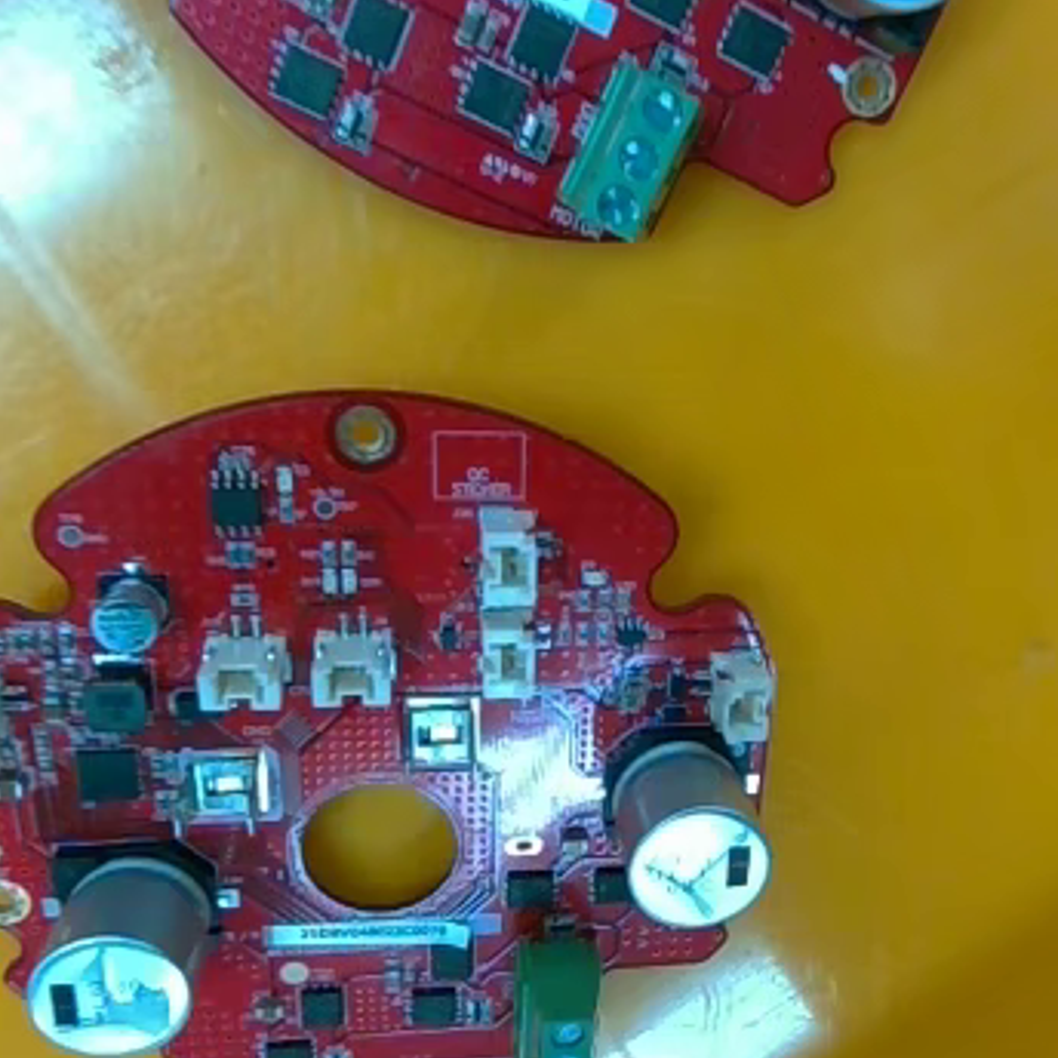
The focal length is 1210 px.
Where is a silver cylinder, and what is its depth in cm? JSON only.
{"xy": [127, 954], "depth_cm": 12.3}
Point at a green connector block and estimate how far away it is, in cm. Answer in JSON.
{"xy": [641, 133], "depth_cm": 11.8}
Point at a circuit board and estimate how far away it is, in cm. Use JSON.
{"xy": [226, 632], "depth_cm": 12.8}
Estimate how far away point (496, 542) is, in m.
0.124
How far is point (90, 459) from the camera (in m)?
0.132
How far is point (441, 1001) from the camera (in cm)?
15.1
